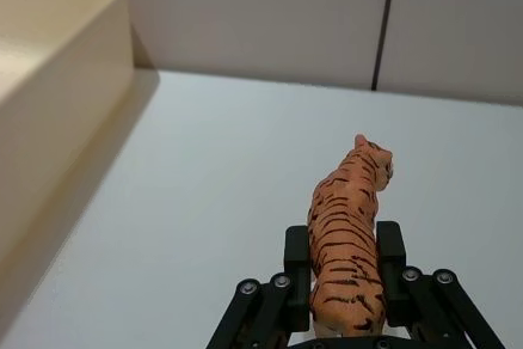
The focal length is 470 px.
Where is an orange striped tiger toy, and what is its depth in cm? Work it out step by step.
Position in the image: (352, 236)
Edges: (309, 233), (376, 236)
Size in pixels = sqrt((376 - 309)**2 + (236 - 233)**2) = 67 px
Real size ~ 2.3 cm
Distance from the camera = focal length * real size / size in pixels = 470 * 2.3 / 67 = 16.1 cm
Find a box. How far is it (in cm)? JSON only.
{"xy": [57, 93], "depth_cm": 23.2}
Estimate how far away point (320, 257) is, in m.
0.15
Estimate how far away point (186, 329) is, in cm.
20.6
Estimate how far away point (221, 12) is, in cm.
35.4
